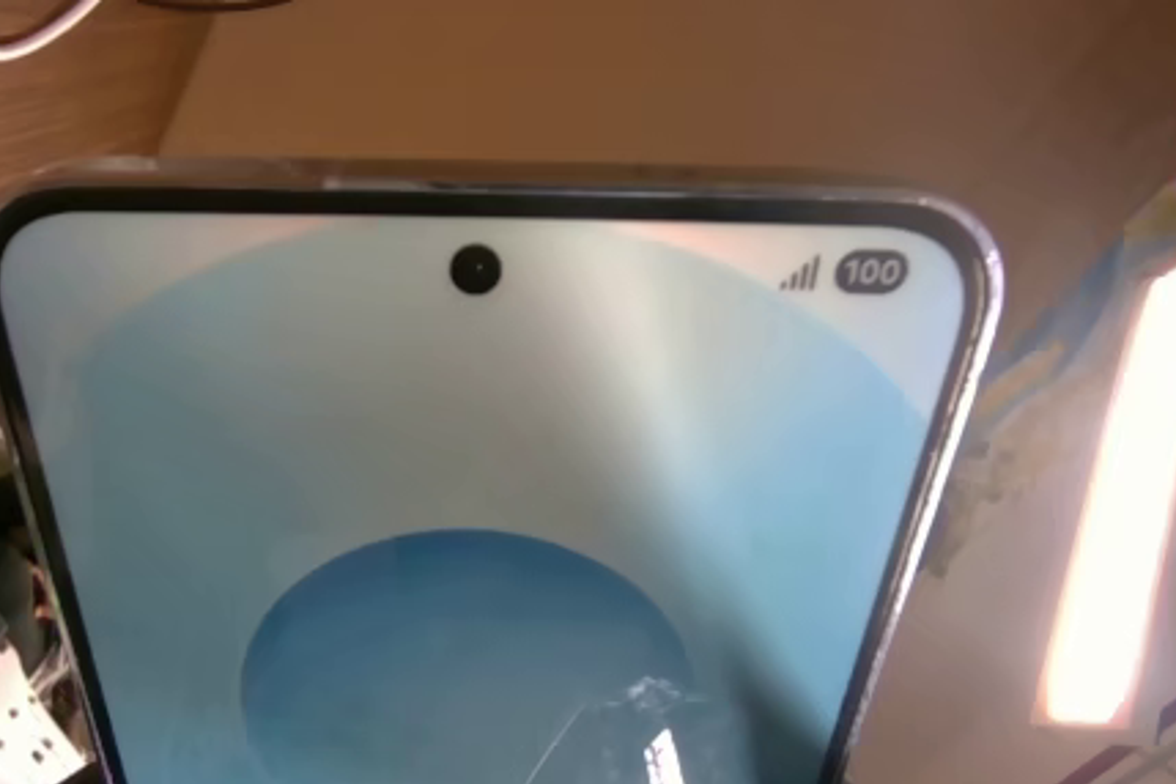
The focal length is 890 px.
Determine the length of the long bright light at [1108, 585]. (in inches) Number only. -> 42.3
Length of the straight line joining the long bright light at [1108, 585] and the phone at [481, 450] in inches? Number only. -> 94.8
